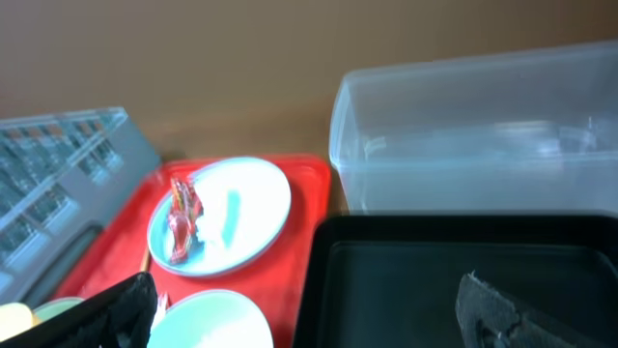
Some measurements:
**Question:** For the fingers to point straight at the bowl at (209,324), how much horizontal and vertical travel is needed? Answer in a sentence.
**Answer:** Slide 84 millimeters left and 158 millimeters down.

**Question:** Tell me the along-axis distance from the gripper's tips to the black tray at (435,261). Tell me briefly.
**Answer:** Around 168 millimeters forward.

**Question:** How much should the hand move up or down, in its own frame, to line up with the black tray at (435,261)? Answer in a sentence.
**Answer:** The gripper should go 132 millimeters down.

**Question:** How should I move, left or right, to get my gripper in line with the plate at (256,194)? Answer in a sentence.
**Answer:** Pretty sure it's left.

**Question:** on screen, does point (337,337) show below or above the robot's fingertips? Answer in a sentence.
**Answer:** In the photo, point (337,337) is below the robot's fingertips.

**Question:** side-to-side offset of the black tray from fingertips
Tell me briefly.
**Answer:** Probably 124 millimeters right.

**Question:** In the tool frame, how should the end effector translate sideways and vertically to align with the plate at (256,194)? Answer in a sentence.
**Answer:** The gripper should go 69 millimeters left and 129 millimeters down.

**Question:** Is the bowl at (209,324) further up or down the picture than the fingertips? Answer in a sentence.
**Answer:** The bowl at (209,324) is further down in the picture.

